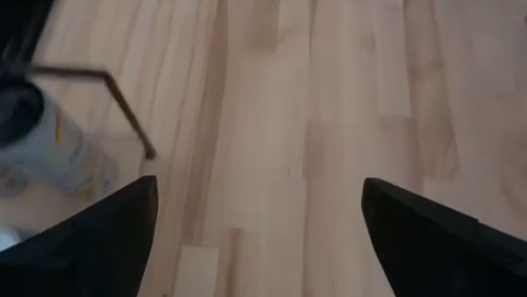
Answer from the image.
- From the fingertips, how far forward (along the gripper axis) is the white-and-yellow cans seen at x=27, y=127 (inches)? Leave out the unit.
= 4.9
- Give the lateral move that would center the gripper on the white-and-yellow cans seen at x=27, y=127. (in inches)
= left: 5.9
